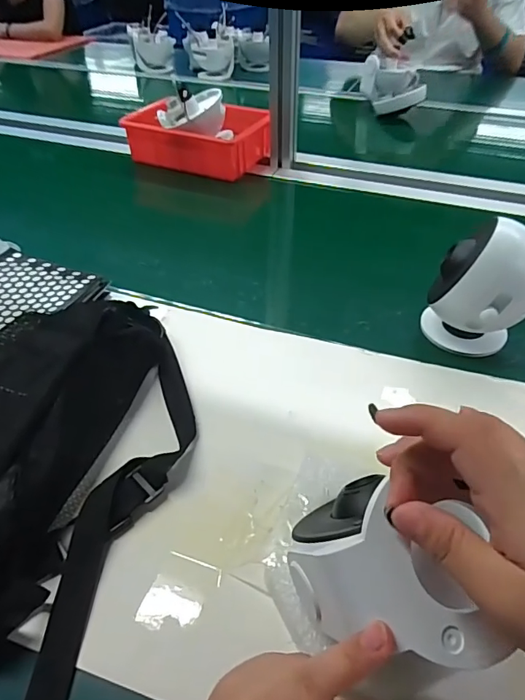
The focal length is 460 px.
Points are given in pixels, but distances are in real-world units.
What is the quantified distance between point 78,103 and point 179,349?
1589 millimetres

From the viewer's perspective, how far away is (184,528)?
358 mm

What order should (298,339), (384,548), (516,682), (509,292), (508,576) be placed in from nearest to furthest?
1. (508,576)
2. (384,548)
3. (516,682)
4. (509,292)
5. (298,339)

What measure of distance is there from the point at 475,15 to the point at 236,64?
0.65m

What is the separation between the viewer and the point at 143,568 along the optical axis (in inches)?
13.07

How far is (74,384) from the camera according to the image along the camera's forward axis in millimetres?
391

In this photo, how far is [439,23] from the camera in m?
1.37

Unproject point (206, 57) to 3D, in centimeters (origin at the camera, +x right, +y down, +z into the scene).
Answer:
(-14.9, -77.8, 125.3)

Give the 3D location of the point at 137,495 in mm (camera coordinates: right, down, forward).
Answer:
(-98, 114, 363)

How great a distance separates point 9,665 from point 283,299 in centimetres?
86.2

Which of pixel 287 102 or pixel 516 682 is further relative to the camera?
pixel 287 102

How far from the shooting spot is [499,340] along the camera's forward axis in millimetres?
514

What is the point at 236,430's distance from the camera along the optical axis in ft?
1.37

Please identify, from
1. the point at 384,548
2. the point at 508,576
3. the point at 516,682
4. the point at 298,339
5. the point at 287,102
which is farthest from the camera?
the point at 287,102

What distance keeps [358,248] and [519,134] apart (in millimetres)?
656

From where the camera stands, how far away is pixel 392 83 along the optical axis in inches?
41.70

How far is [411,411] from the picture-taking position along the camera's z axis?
0.654 ft

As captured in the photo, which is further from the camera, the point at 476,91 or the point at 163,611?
the point at 476,91

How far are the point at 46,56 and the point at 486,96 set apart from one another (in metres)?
1.35

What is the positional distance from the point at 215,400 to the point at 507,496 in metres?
0.30

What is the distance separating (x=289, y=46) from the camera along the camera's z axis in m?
0.73

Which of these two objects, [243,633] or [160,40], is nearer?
[243,633]

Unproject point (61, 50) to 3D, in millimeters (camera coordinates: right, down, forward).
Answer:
(-631, -939, 1482)
